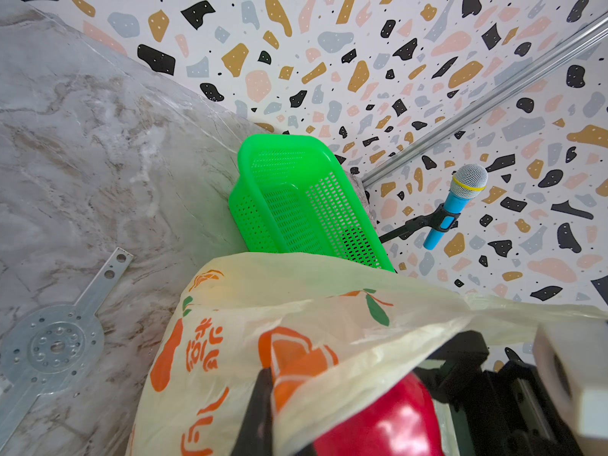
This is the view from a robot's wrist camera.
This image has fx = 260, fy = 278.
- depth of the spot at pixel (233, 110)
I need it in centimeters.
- 53.1 cm.
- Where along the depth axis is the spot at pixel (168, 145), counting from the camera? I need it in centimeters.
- 36.2 cm.
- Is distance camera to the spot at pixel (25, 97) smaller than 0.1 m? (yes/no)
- No.
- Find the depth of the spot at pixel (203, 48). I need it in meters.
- 0.418 m.
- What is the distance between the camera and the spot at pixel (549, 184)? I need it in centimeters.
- 63.8 cm.
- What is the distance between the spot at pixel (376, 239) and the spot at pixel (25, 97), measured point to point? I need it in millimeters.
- 533 mm.
